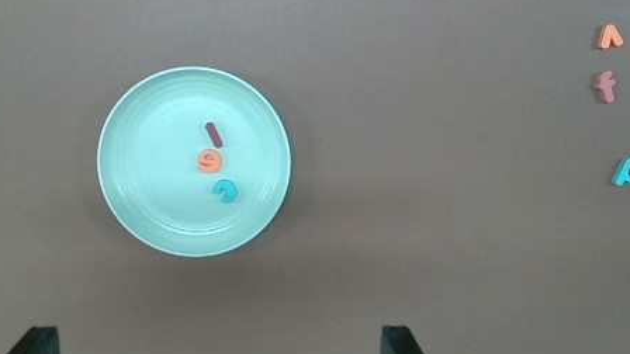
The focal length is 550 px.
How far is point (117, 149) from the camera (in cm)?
56.3
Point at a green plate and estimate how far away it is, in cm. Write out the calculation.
Position in the image: (187, 210)
Endpoints: (97, 162), (290, 162)
Apparent span = 290 - 97 = 193 px
True span ~ 19.6 cm
Depth = focal length * true span / apparent span = 550 * 19.6 / 193 = 55.9 cm
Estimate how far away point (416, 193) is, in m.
0.587
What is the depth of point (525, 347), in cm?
60.7
